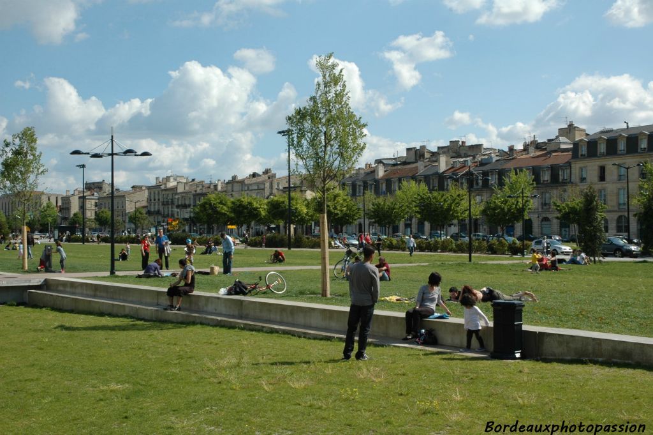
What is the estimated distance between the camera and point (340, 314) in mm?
12906

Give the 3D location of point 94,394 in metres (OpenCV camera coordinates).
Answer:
(-2.96, 2.25, 8.74)

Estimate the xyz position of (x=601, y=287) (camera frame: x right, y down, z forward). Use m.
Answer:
(8.09, 2.05, 20.20)

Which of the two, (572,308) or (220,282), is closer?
(572,308)

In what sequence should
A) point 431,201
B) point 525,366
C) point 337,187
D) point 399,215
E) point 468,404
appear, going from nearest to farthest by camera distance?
point 468,404 → point 525,366 → point 337,187 → point 431,201 → point 399,215

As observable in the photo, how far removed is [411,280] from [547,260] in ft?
28.9

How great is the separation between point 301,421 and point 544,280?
17.4m

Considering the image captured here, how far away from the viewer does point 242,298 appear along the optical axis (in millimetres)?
15391

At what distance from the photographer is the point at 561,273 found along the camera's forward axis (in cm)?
2670

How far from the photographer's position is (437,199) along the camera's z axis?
62844 millimetres

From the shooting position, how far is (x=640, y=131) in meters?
71.1

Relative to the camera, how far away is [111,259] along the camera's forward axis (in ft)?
84.5

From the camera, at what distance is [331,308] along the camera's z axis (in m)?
13.2

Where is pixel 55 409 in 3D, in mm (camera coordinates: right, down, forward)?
(-3184, 2257, 8062)

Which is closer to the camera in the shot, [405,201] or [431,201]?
[431,201]

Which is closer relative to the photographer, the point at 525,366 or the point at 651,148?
the point at 525,366

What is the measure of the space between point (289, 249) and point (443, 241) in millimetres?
11887

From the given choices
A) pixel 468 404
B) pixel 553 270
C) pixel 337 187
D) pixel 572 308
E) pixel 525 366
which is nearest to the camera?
pixel 468 404

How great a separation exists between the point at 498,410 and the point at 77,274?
22.2 meters

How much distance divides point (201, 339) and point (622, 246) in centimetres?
3737

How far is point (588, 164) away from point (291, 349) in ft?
236

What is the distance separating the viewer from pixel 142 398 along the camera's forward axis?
8398mm

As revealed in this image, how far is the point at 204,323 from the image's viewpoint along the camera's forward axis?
15.2 m
